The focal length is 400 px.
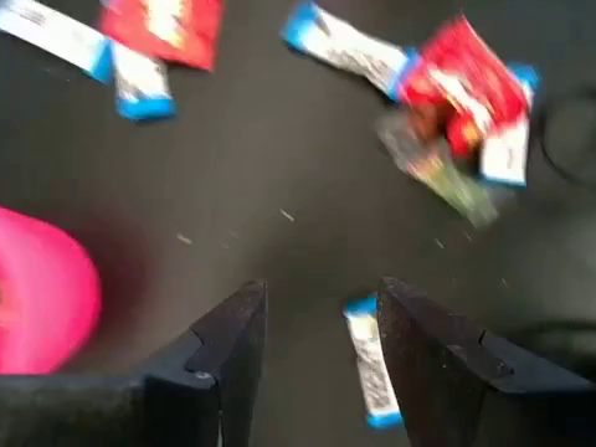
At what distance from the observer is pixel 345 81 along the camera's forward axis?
0.30m

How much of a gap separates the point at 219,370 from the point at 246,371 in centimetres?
2.0

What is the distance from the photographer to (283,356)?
29.2 centimetres

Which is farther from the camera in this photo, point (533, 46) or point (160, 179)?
point (533, 46)

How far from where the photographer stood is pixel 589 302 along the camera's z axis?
0.31 m

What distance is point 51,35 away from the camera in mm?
279

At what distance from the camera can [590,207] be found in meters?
0.31

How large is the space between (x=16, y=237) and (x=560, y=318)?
359 mm

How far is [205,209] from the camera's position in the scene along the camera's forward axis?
0.29 meters

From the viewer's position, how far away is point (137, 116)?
286mm

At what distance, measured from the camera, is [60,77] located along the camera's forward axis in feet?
0.94

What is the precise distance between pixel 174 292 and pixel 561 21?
357mm

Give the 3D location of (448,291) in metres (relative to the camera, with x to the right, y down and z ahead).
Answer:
(0.111, 0.050, 0.303)

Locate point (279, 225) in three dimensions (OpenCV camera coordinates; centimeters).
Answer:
(-1.4, 0.1, 29.5)

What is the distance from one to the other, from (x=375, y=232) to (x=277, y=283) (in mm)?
81

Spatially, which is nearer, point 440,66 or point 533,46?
point 440,66

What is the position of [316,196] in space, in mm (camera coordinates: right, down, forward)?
(13, -20, 298)

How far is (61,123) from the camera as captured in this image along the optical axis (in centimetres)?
28.6

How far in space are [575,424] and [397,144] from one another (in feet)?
0.89

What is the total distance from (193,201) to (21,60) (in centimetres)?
16.8

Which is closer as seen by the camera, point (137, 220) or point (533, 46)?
point (137, 220)
